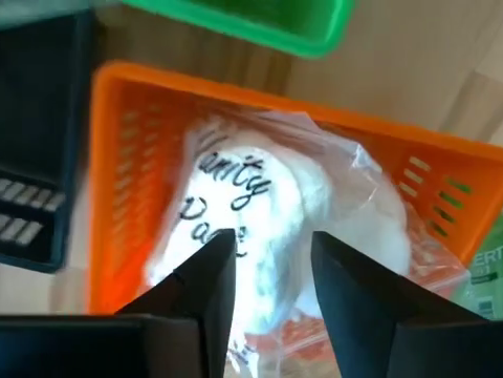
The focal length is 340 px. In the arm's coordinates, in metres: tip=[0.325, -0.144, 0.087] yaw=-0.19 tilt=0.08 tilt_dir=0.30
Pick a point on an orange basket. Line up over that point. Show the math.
Orange basket: pixel (455, 173)
Going straight down, the gripper lands at: (269, 239)
Offset right in the image ≈ 0.076 m
Offset up in the image ≈ 0.017 m
Image right, in the arm's axes = (cos(yaw), sin(yaw)) = (cos(-0.19), sin(-0.19)) = (0.982, -0.189)
Image up, in the arm's axes = (-sin(yaw), cos(yaw)) = (0.189, 0.982)
Move = offset right * image right + offset up * image up = 0.076 * (0.982, -0.189) + 0.017 * (0.189, 0.982) = (0.078, 0.002) m
Target = tip + move = (0.325, -0.144) + (0.078, 0.002) = (0.403, -0.142) m
Length of the move = sqrt(0.078^2 + 0.002^2) = 0.078 m
Lined up before moving (within 0.02 m)? 0.078 >= 0.02, so no
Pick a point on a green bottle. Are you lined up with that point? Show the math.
Green bottle: pixel (487, 295)
Going straight down, the gripper lands at: (269, 239)
Offset right in the image ≈ 0.130 m
Offset up in the image ≈ -0.061 m
Image right, in the arm's axes = (cos(yaw), sin(yaw)) = (cos(-0.19), sin(-0.19)) = (0.982, -0.189)
Image up, in the arm's axes = (-sin(yaw), cos(yaw)) = (0.189, 0.982)
Move = offset right * image right + offset up * image up = 0.130 * (0.982, -0.189) + (-0.061) * (0.189, 0.982) = (0.116, -0.084) m
Target = tip + move = (0.325, -0.144) + (0.116, -0.084) = (0.441, -0.228) m
Length of the move = sqrt(0.116^2 + (-0.084)^2) = 0.143 m
Lined up (within 0.02 m)? 0.143 >= 0.02, so no
